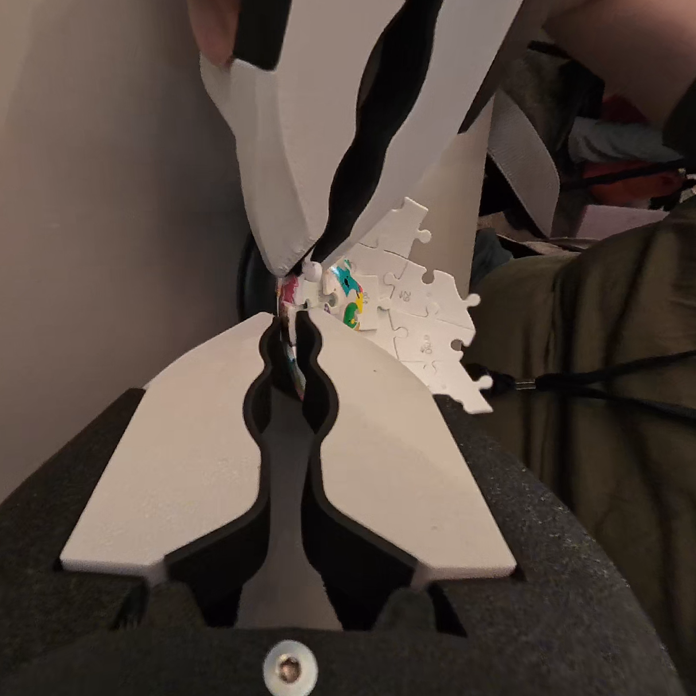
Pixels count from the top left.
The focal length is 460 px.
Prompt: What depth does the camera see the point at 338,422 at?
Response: The point at 338,422 sits about 88mm away.

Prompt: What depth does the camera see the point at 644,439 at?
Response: The point at 644,439 sits about 337mm away.

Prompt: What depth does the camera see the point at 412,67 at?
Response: The point at 412,67 sits about 111mm away.

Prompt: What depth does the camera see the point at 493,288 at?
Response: The point at 493,288 sits about 455mm away.

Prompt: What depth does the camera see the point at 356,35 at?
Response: The point at 356,35 sits about 92mm away.

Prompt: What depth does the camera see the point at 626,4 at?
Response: The point at 626,4 sits about 308mm away.

